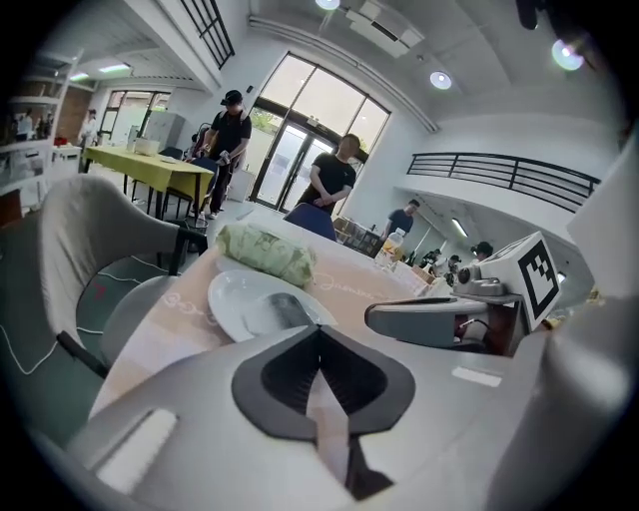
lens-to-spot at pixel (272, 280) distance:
208 millimetres.
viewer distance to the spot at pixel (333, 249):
549 millimetres.
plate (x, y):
(230, 295)
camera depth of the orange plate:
No orange plate in this image.
